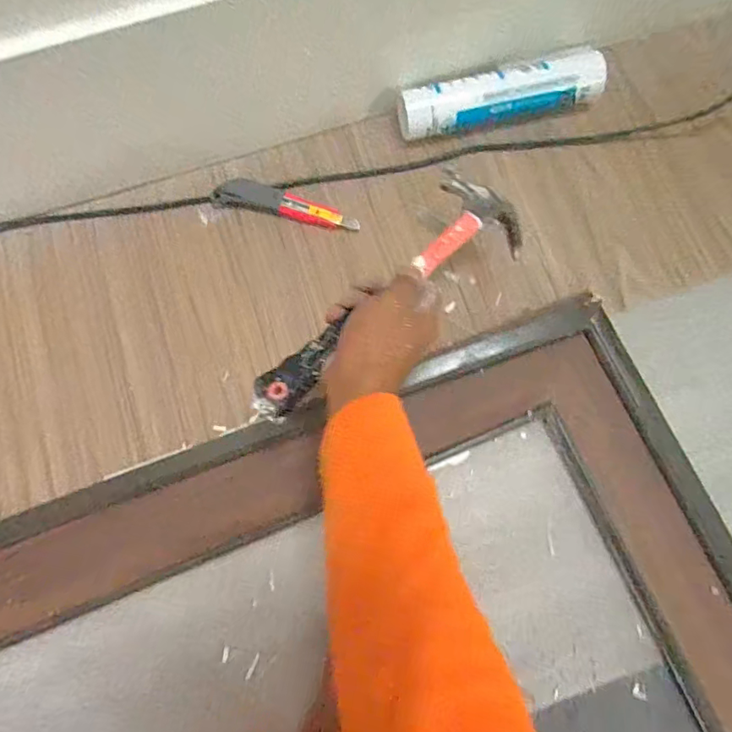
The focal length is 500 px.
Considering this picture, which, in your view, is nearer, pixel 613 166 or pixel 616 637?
pixel 616 637

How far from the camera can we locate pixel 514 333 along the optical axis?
0.484 m

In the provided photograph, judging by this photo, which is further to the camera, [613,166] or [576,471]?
[613,166]

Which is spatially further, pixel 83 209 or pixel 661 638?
pixel 83 209

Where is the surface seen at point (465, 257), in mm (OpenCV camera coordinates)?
(105, -114, 532)

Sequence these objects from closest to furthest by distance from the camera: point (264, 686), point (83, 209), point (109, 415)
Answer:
point (264, 686)
point (109, 415)
point (83, 209)

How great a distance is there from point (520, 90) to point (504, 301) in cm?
22.2

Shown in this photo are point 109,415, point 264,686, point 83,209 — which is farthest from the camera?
point 83,209

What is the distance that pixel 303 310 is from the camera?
52.0cm

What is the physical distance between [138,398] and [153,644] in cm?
22.8

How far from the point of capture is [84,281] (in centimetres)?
53.5

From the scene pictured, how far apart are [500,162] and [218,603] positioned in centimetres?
53.4

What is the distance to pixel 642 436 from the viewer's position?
19.14 inches

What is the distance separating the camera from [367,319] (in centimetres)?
35.3

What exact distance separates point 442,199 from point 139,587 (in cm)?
48.5

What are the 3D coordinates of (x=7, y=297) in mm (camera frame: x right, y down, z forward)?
(-379, -72, 533)

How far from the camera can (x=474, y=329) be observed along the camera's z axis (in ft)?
1.684

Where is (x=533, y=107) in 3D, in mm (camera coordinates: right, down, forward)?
(180, -276, 541)

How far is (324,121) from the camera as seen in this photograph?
0.568 m

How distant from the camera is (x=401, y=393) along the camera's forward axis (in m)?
0.490

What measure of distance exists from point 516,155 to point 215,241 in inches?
13.51

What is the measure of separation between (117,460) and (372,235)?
0.340m

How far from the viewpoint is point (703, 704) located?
0.426 m
